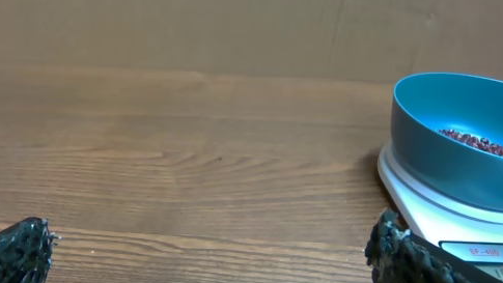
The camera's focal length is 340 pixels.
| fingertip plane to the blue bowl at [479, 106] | 27 cm |
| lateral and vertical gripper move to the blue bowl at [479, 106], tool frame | 29 cm to the right; 8 cm down |
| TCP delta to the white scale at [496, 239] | 23 cm to the right; 14 cm down; 13 cm forward |
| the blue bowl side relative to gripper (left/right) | right |
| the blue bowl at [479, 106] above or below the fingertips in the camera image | above |
